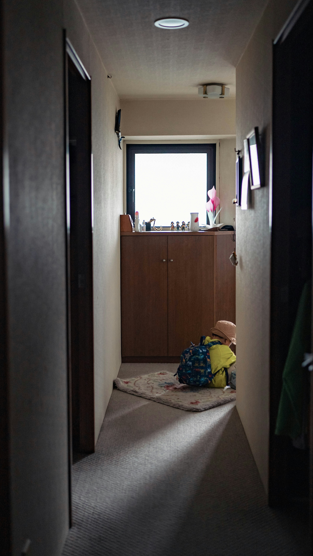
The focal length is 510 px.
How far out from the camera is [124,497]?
2.59m

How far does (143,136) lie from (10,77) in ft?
12.1

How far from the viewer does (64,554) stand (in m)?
2.15

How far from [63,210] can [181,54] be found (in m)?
1.92

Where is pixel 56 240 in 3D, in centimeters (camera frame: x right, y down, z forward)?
(-40, -15, 203)

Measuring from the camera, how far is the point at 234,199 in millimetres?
4017

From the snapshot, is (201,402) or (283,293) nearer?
(283,293)

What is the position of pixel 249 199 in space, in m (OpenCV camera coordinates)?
(0.58, -0.49, 3.12)

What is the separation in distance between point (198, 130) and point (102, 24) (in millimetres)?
2276

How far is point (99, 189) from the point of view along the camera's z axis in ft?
11.1

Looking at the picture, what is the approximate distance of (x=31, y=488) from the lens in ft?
5.58

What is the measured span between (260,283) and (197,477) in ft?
3.63

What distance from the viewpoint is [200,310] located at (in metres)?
5.01

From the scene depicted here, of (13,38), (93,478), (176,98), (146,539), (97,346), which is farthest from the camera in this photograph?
(176,98)

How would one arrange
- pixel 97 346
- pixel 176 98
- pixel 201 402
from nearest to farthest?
pixel 97 346
pixel 201 402
pixel 176 98

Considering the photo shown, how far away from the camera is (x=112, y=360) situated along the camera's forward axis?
4212 millimetres

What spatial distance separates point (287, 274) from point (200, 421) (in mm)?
1579

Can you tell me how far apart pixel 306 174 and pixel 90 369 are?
166cm

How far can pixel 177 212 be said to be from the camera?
554 cm

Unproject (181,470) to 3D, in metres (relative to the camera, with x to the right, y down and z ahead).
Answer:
(0.14, 1.07, 2.88)

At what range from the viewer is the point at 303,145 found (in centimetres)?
245

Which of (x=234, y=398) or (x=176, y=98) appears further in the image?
(x=176, y=98)

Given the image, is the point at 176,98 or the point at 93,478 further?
the point at 176,98
